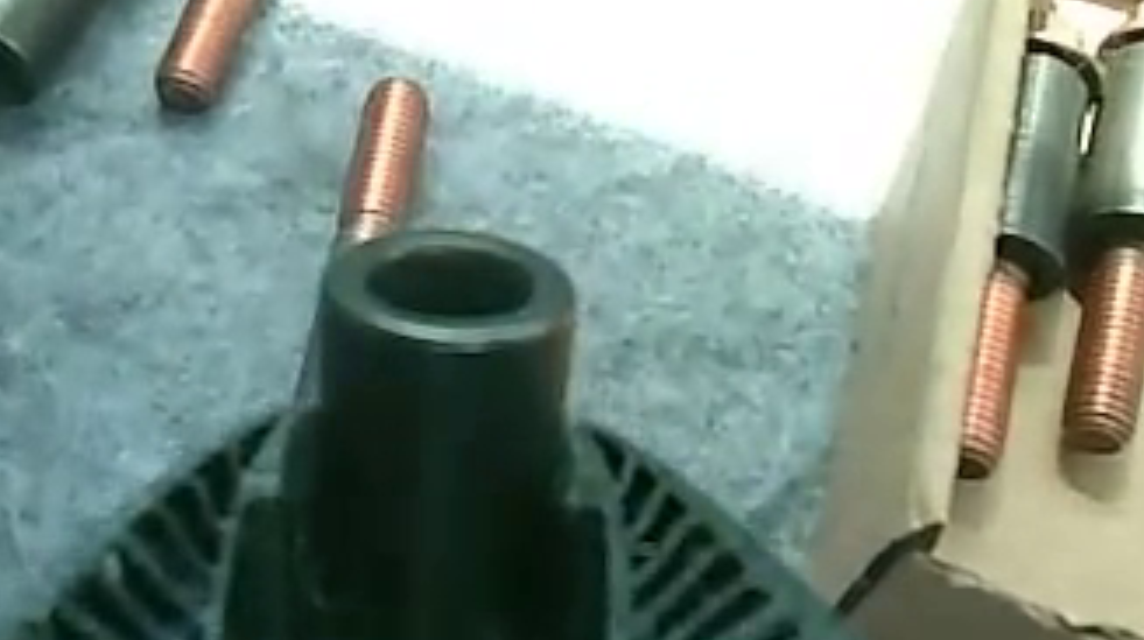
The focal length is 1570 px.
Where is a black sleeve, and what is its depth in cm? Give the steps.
Position in the image: (439, 456)
Endpoints: (281, 491), (571, 486)
Size in the image = √((571 − 281)² + (491 − 486)²) = 290 px
Actual size ≈ 2.2 cm
Distance = focal length × actual size ÷ size in the image = 1570 × 2.2 ÷ 290 = 11.9 cm
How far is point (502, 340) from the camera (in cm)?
11.0
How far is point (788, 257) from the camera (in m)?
0.231
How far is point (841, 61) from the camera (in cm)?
25.3
